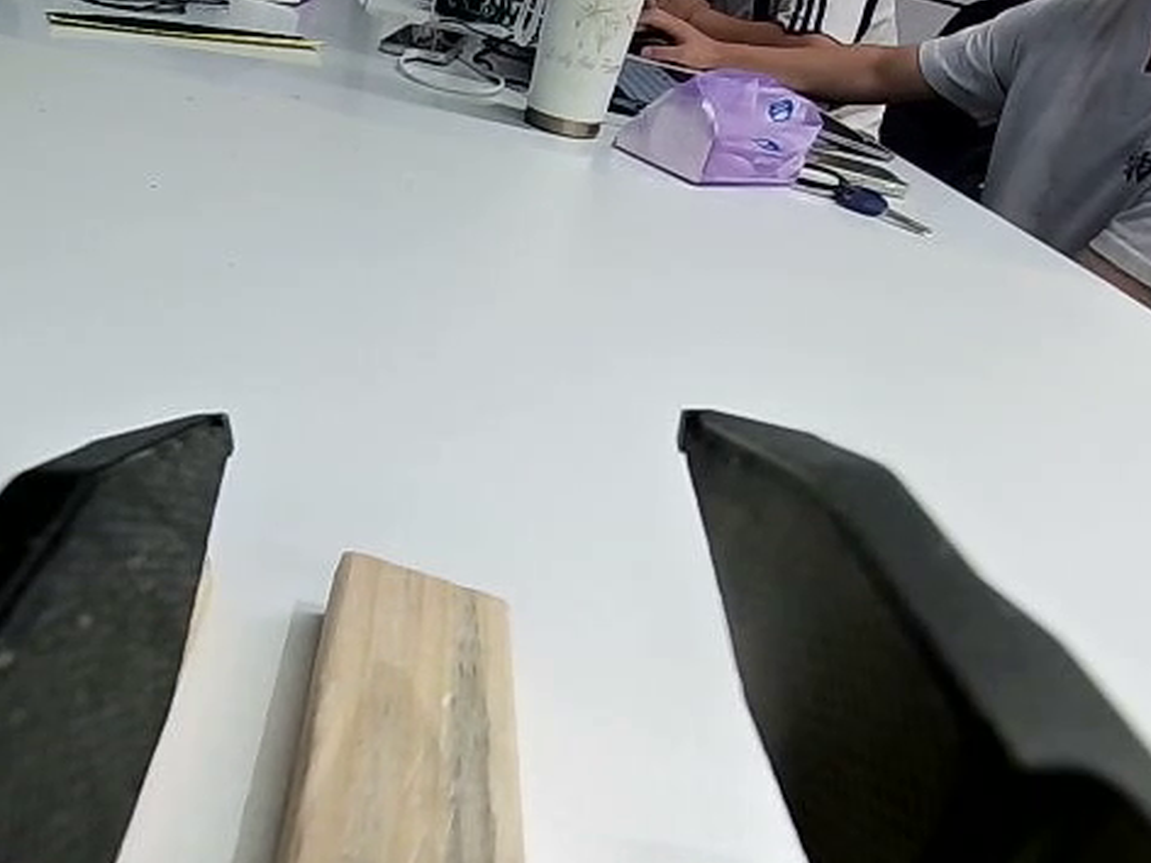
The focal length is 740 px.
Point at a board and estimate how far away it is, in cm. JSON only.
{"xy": [401, 839], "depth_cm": 11.0}
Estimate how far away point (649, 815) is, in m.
0.13
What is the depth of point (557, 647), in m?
0.16
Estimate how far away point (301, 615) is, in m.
0.15
